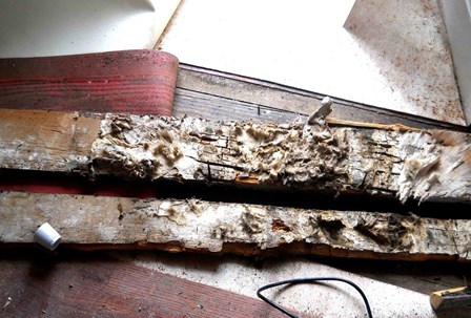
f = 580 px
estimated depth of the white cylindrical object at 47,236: 97 centimeters
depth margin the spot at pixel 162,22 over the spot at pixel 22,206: 29 centimeters
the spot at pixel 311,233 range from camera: 104 centimeters
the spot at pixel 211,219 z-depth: 104 centimeters
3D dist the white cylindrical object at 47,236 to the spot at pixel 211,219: 28 centimeters
